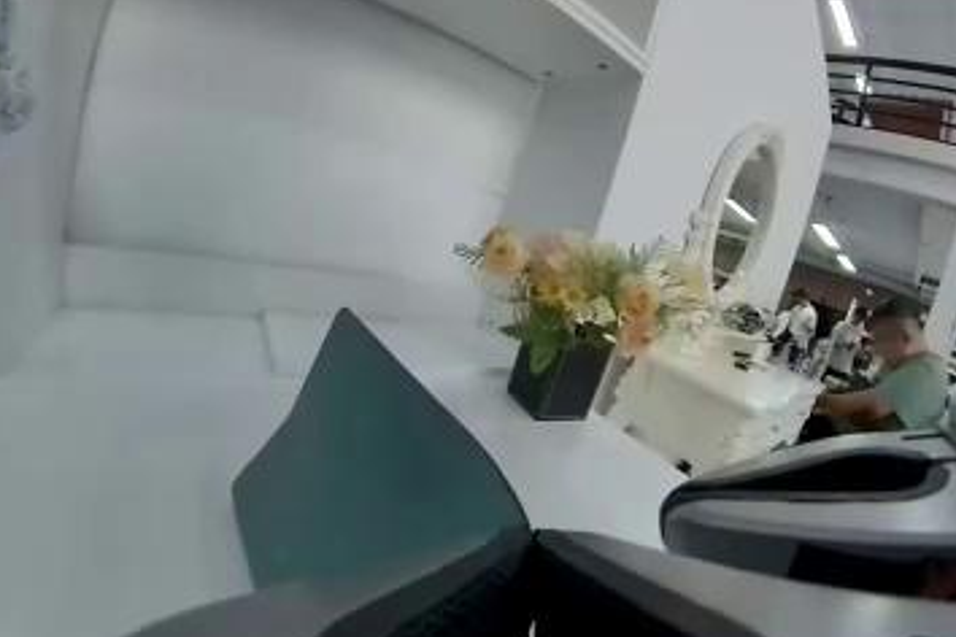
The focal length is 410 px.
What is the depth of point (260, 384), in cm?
39.5
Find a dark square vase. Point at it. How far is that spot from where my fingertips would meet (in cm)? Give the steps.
Where the fingertips would meet: pixel (554, 516), depth ~ 11.0 cm
Dark square vase: pixel (563, 395), depth ~ 52.2 cm
Forward = object depth - fingertip depth = 52.2 - 11.0 = 41.2 cm
Right of the fingertips ~ 4.0 cm
Down from the fingertips ~ 3.2 cm
Straight-line distance = sqrt(forward**2 + right**2 + down**2) = sqrt(41.2**2 + 4.0**2 + 3.2**2) = 41.5 cm
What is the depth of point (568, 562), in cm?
8.8
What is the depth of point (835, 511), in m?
0.09
